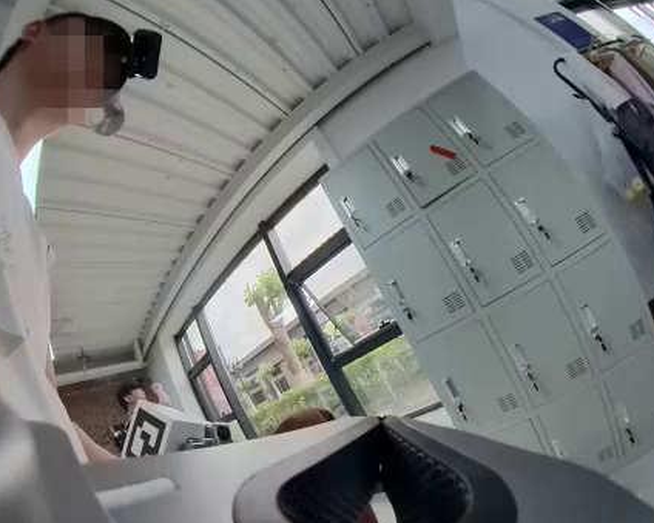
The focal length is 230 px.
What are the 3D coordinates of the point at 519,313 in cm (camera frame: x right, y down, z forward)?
(65.3, 16.1, 61.1)

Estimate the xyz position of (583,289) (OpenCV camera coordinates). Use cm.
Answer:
(84.6, 5.2, 48.5)

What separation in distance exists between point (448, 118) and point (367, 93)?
1.090m

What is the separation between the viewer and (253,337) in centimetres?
265.4

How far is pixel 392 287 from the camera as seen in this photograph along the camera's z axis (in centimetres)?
90.4

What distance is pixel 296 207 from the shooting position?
2440 millimetres

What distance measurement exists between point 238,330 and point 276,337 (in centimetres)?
73.6

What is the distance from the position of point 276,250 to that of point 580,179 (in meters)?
2.375

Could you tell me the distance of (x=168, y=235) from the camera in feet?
8.248

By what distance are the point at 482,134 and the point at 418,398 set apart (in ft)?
5.558

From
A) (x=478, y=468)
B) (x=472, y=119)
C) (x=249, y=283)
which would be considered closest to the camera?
(x=478, y=468)

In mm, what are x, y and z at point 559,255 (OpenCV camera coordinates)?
(771, -58, 553)

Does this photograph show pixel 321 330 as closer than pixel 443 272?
No

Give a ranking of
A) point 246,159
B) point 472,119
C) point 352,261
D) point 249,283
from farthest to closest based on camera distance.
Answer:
point 249,283, point 246,159, point 352,261, point 472,119

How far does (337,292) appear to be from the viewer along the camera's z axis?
1991mm

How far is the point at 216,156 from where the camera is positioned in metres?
2.021

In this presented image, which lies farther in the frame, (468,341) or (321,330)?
(321,330)

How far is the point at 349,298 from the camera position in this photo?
1910mm

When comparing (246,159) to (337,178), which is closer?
(337,178)

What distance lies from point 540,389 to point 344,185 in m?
1.185

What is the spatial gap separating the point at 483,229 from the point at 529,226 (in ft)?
0.554

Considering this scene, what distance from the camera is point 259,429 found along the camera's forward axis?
8.317ft

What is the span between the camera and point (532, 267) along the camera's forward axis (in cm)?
60.4
